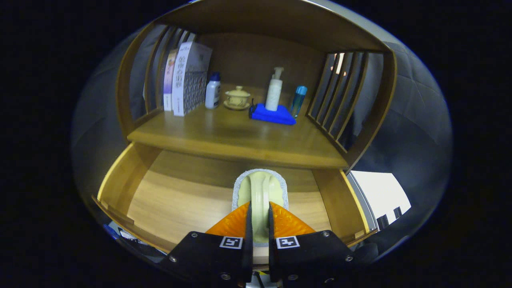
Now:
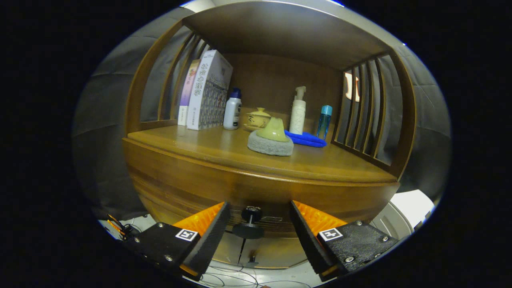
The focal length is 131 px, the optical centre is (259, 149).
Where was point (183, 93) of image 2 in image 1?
[165, 82]
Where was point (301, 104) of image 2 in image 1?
[278, 83]
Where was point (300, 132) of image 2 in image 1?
[274, 108]
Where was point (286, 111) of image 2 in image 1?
[264, 86]
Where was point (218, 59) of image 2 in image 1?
[195, 49]
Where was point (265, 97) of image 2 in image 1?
[244, 73]
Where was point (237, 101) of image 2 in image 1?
[217, 83]
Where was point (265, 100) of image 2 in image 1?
[244, 76]
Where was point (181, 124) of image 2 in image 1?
[167, 110]
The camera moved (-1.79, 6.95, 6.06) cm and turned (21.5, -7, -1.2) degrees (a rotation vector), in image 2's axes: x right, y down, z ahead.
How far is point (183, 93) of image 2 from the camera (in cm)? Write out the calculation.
In image 1: (165, 82)
Lens distortion: too large to triangulate
Depth by eye: about 29.5 cm
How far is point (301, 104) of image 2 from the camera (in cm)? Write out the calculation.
In image 1: (278, 83)
Lens distortion: too large to triangulate
Depth by eye: about 37.1 cm
